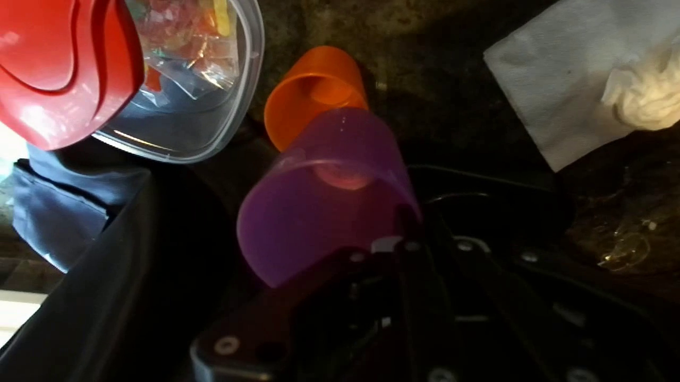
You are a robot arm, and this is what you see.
<question>At what distance from the camera does the open orange cup at pixel [313, 95] appear?</question>
<answer>Its depth is about 32.7cm.</answer>
<question>Of the point at [211, 344] and the point at [436, 28], is the latter farther from the camera? (yes/no)</question>
<answer>yes</answer>
<question>depth of the point at [261, 109]</question>
<answer>Around 36.8cm.</answer>
<question>How far is the point at [597, 183] beyond the point at [457, 90] as seen from the camera?</question>
<answer>Around 5.5cm, I think.</answer>
<question>Checking: how far is the open orange cup at pixel [313, 95] from the point at [261, 109]?</question>
<answer>Estimated: 6.7cm.</answer>
<question>Need depth of the point at [257, 46] from the camera.</question>
<answer>Somewhere near 24.9cm.</answer>
<question>What is the direct line distance between the point at [456, 122] and the point at [597, 183]?</question>
<answer>Best guess: 16.8cm.</answer>
